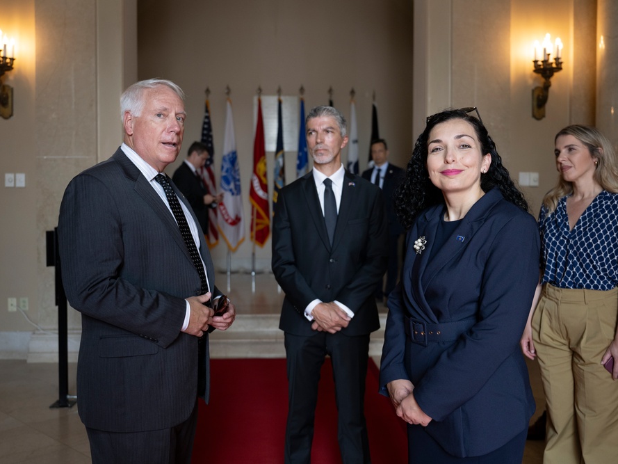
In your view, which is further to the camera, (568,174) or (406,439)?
(406,439)

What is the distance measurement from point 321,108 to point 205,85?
5836 millimetres

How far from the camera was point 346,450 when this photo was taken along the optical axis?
8.41 feet

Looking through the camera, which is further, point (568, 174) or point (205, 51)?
point (205, 51)

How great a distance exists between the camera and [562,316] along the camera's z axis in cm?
246

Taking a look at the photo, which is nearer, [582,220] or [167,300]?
[167,300]

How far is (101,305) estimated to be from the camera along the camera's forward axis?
5.30 ft

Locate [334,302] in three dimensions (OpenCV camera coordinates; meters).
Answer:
(0.11, 0.31, 2.50)

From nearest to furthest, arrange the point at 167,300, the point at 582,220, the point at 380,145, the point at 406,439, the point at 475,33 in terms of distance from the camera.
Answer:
the point at 167,300 < the point at 582,220 < the point at 406,439 < the point at 475,33 < the point at 380,145

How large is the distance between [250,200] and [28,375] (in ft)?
12.7

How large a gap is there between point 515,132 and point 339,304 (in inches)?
126

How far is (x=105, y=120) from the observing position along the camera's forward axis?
480 centimetres

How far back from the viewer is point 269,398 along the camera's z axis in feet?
12.8

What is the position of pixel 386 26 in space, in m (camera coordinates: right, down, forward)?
(1.10, -2.90, 8.11)

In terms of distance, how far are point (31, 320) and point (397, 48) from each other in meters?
5.88

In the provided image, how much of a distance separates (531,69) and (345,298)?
3.44 meters

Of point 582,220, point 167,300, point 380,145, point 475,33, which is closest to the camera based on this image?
point 167,300

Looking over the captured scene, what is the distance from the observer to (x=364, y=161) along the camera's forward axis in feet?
26.9

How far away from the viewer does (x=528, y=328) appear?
8.45 feet

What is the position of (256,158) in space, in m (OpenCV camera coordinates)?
(-0.70, -0.99, 7.73)

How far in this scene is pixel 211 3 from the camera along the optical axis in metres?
8.03

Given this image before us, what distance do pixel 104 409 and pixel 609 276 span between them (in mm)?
2031

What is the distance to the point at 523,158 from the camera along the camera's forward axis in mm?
4983
